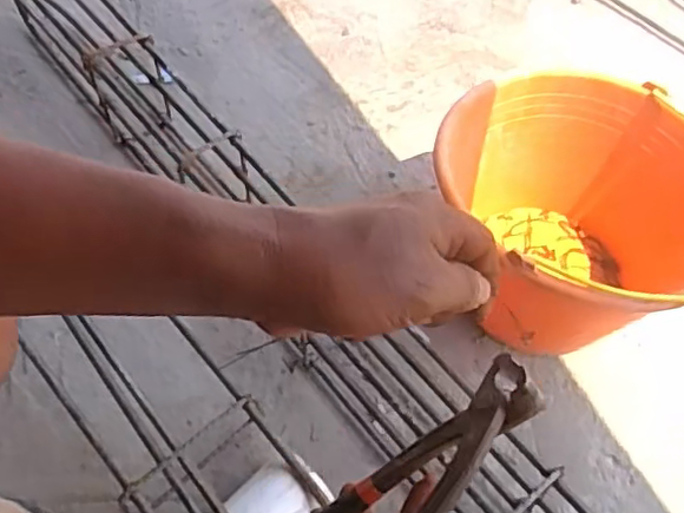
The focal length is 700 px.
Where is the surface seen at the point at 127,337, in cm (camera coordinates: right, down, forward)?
(-25.2, 9.6, 82.9)

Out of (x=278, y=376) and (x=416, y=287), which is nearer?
(x=416, y=287)

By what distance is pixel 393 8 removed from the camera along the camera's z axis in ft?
3.945

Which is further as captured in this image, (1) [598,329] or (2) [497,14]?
(2) [497,14]

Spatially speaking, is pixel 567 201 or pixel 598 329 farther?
pixel 567 201

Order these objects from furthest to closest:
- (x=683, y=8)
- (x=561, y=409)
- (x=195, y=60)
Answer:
(x=683, y=8), (x=195, y=60), (x=561, y=409)

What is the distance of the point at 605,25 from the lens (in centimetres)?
120.4

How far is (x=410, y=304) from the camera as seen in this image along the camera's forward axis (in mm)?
287

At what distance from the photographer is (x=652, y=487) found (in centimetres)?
78.8

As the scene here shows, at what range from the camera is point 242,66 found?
109.5 centimetres

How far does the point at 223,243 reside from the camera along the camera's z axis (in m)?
0.275

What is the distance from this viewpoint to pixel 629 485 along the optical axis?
0.767m

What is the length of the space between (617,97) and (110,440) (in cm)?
69.1

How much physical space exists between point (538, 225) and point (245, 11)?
0.623 meters

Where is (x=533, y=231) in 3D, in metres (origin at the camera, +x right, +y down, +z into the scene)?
(0.260, -0.034, 0.935)

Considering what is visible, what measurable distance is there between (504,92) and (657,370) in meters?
0.392

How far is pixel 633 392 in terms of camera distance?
853mm

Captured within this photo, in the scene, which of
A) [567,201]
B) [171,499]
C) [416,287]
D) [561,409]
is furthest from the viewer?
[567,201]

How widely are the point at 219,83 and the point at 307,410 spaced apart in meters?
0.546

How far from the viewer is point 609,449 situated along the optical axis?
785mm

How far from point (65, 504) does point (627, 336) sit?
68.7 centimetres

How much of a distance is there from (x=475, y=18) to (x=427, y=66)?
0.482 feet

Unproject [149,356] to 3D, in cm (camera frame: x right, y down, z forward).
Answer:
(-22.5, 11.7, 82.3)
